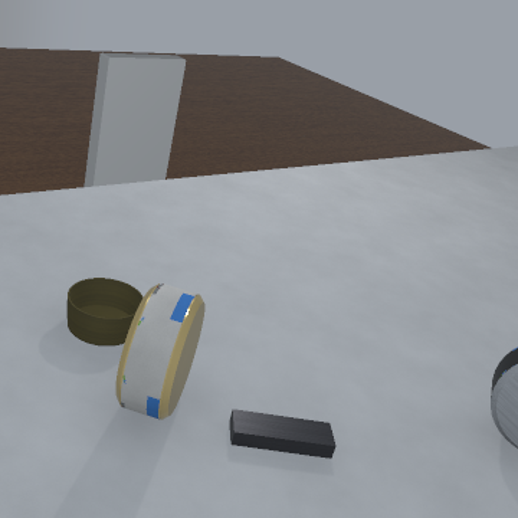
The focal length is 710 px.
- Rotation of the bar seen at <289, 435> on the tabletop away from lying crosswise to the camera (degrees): 5
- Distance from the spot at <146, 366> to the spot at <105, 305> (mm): 159
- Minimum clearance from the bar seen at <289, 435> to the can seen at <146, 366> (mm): 37
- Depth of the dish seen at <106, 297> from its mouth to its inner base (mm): 24
